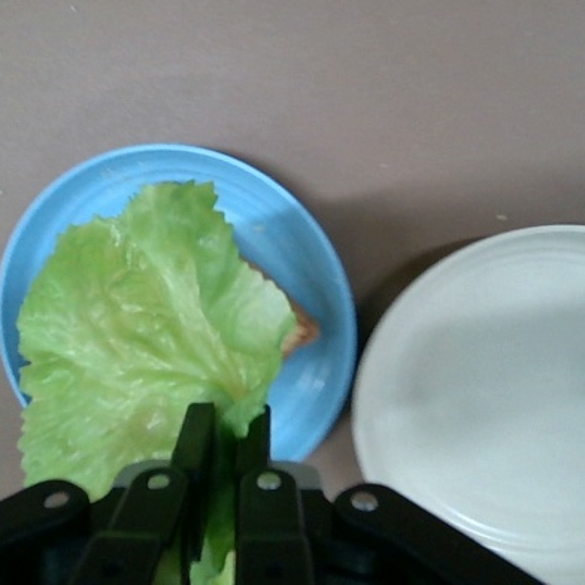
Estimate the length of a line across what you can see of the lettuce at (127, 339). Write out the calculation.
Physical size ≈ 8.2 cm
Opposite edges: (21, 385), (268, 280)
Size in the image = sqrt((268 - 21)^2 + (385 - 280)^2) = 268 px
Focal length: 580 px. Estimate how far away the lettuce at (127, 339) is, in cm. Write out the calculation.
Distance from the camera = focal length * physical size / size in the image = 580 * 8.2 / 268 = 17.7 cm
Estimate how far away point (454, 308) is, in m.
0.300
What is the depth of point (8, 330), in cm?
32.2
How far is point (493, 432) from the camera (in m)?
0.310
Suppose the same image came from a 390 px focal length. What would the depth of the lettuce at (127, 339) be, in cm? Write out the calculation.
Distance from the camera = focal length * physical size / size in the image = 390 * 8.2 / 268 = 11.9 cm
